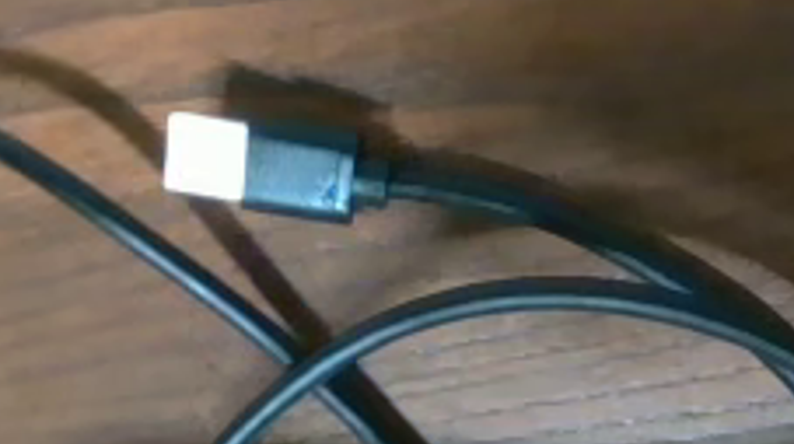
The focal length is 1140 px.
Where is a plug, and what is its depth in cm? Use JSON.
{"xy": [292, 169], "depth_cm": 17.0}
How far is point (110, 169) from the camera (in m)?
0.195
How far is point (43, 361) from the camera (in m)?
0.202
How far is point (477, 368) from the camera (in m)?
0.171
